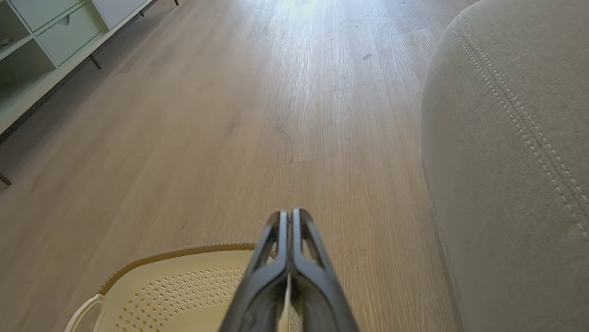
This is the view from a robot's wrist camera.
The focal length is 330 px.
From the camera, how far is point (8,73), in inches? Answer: I'd estimate 52.1 inches.
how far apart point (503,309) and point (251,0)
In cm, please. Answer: approx 207.4 centimetres
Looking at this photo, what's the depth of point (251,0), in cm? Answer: Roughly 195.7 centimetres from the viewpoint.
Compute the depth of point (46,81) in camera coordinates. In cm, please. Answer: 127.8 centimetres, roughly.
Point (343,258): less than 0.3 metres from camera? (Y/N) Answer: N.
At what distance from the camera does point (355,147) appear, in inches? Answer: It's roughly 30.5 inches from the lens.
